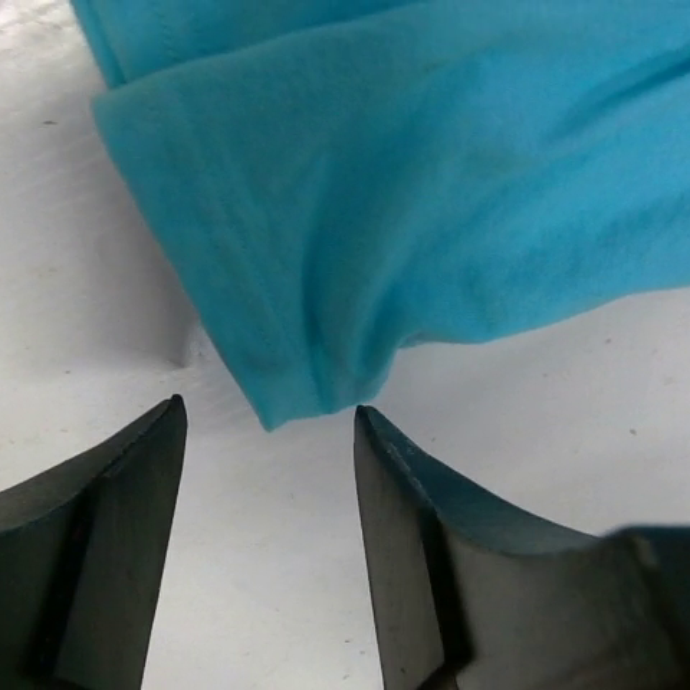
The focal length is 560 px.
Query: Along the approach vector, what's the offset from the TCP to the cloth located at x=368, y=178? Use a full sentence.
Result: In the gripper's forward direction, the gap from the tips to the cloth located at x=368, y=178 measures 35 millimeters.
Query: Relative to where the hand is now, is the cloth located at x=368, y=178 left or right? Use a full sentence.
Result: With respect to the fingers, the cloth located at x=368, y=178 is located on the right.
